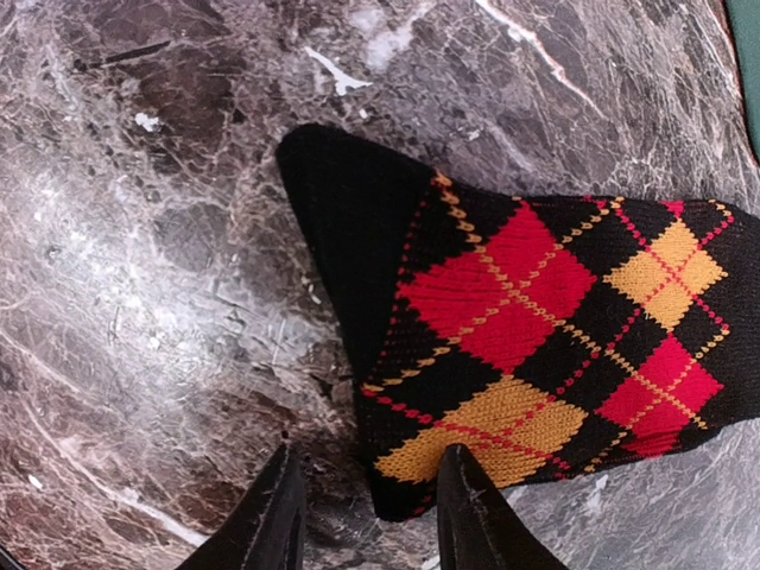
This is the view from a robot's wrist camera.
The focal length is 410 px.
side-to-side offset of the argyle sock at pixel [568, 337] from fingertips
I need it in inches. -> Right 2.0 in.
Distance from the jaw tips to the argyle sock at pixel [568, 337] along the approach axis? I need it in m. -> 0.019 m.
